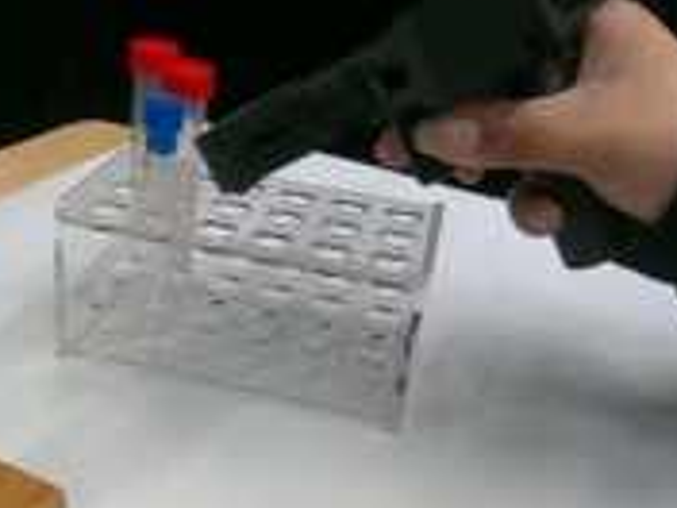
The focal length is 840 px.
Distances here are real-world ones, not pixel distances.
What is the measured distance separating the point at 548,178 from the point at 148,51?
17.4cm

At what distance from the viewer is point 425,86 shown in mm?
269

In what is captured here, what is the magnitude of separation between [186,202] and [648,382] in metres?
0.234

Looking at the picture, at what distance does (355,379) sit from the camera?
1.139ft

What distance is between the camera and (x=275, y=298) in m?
0.337

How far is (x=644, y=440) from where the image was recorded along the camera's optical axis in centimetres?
37.1

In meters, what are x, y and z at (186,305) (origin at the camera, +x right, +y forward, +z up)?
(-0.064, 0.347, -0.022)

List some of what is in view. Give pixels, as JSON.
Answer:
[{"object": "clear rack", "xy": [255, 286]}]

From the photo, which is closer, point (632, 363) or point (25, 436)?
point (25, 436)

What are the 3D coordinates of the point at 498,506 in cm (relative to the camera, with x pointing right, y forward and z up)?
(6.0, 31.8, -9.5)

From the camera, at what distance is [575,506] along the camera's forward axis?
326mm

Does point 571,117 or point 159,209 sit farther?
point 159,209

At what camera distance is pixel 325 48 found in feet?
3.997

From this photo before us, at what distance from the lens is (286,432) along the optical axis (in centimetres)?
33.9

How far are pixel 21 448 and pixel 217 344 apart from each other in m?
0.093

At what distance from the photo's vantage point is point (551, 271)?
51.3 cm

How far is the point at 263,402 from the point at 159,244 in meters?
0.082

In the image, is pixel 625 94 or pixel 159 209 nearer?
pixel 625 94
